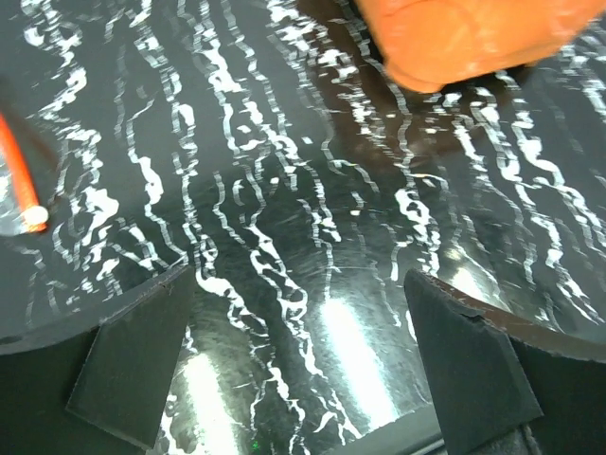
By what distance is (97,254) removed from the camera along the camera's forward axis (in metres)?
0.351

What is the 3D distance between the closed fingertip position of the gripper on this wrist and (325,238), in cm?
22.8

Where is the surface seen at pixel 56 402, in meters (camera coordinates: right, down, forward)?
(-0.046, 0.032, 0.068)

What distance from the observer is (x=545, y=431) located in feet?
0.207

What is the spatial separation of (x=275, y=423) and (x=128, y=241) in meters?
0.219

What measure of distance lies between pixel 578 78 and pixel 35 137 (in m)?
0.635

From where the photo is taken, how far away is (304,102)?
415 mm

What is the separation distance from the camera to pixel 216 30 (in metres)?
0.431

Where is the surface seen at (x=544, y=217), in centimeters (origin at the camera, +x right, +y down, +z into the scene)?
(26.6, -1.5, 40.4)

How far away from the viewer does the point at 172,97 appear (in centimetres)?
40.2

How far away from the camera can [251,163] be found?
1.279ft

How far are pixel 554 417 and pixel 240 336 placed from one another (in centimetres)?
30.9

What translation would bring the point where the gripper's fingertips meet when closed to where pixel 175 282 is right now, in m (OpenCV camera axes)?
(-0.043, -0.001, -0.020)

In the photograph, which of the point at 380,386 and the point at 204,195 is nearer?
the point at 380,386

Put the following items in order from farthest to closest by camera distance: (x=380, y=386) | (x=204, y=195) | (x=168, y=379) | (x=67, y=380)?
(x=204, y=195)
(x=380, y=386)
(x=168, y=379)
(x=67, y=380)

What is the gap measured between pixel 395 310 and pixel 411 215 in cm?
10.1

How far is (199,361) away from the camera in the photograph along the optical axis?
334 mm

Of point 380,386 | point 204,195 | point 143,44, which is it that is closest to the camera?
point 380,386

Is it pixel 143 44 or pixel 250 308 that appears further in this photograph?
pixel 143 44

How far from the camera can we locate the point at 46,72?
39.7 centimetres

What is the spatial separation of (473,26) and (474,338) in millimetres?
353

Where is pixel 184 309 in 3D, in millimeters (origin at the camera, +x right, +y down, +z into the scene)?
(-46, 30, 142)

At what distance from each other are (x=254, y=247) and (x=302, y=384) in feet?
0.446

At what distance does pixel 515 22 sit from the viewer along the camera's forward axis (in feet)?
1.130

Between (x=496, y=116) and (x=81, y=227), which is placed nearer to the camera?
(x=81, y=227)

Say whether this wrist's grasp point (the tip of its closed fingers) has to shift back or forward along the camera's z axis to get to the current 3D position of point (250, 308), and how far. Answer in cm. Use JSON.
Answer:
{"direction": "forward", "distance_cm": 20.2}

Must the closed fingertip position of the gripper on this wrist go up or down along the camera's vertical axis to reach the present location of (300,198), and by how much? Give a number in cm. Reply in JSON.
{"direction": "up", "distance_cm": 5.3}
